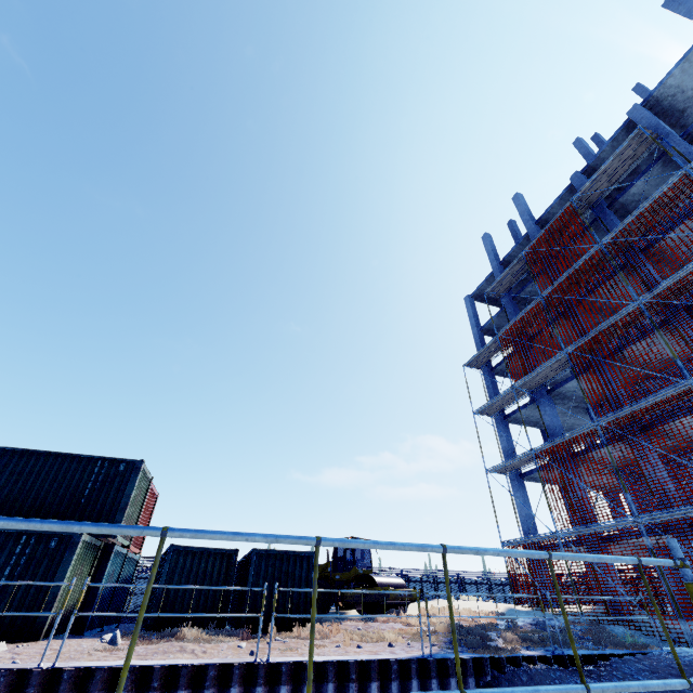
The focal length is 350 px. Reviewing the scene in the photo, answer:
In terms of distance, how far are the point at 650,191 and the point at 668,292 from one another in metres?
8.23

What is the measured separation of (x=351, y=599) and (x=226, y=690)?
32.4 ft

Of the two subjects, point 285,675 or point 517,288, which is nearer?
point 285,675

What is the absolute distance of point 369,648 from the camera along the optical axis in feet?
32.6

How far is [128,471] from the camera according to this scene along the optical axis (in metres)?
12.7

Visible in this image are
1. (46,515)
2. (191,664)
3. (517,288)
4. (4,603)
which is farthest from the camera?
(517,288)

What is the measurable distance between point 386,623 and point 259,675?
24.7 ft

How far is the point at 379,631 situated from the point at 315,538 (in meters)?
12.3

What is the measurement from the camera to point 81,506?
11719 millimetres

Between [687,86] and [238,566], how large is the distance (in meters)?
33.9

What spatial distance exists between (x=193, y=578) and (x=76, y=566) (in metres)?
3.60

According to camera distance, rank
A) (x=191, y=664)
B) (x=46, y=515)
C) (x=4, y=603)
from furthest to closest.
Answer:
(x=46, y=515)
(x=4, y=603)
(x=191, y=664)

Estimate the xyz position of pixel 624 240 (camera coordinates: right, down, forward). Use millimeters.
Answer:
(13915, -5289, 17359)

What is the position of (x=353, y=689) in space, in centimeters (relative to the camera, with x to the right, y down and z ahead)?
(15, 741, 749)

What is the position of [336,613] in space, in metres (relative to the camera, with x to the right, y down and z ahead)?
(-0.49, 12.60, 16.36)

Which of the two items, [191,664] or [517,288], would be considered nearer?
[191,664]

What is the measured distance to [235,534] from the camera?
4.66ft

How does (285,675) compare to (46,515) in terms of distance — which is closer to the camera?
(285,675)

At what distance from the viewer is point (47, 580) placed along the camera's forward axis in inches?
374

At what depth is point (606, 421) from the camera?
50.5ft

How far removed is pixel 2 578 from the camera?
30.4ft

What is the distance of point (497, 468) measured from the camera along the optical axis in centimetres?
2106

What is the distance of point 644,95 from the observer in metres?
27.6
